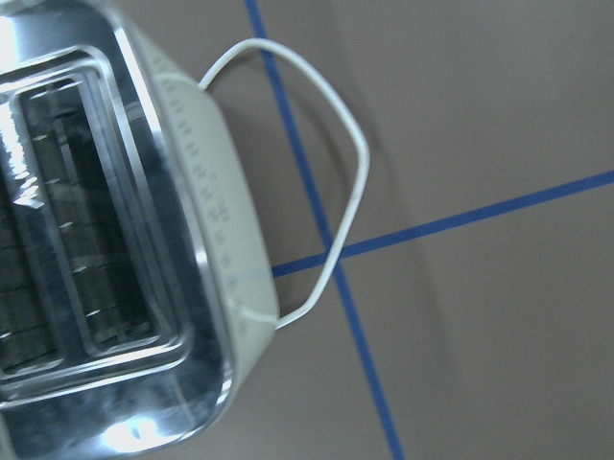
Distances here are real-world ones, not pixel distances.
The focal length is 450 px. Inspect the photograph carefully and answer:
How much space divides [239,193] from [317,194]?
7.9cm

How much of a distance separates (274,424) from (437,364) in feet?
0.504

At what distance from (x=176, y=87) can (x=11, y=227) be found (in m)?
0.133

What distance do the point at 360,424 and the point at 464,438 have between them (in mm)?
90

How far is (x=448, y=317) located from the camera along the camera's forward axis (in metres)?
0.385

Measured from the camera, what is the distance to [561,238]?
376 mm

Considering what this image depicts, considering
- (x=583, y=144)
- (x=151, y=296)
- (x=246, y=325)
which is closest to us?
(x=151, y=296)

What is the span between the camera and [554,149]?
1.236 ft

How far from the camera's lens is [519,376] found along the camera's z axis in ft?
1.245

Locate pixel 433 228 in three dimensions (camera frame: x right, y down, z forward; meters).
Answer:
(0.109, -0.003, 0.386)

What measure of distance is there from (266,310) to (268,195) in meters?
0.116

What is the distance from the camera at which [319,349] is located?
0.395m

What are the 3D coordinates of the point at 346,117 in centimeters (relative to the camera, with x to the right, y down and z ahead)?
(3.3, -9.5, 37.1)

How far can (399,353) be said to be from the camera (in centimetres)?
38.8

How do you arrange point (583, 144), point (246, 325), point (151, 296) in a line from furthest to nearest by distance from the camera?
point (583, 144) → point (246, 325) → point (151, 296)

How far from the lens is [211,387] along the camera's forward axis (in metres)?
0.217

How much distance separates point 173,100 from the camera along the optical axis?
0.245 meters

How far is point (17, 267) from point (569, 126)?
16.71 inches

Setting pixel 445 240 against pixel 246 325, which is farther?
pixel 445 240

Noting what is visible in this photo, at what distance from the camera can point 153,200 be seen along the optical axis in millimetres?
219

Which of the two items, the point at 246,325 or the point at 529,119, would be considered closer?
the point at 246,325

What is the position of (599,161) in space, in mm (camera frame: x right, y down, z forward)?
(246, -59, 373)
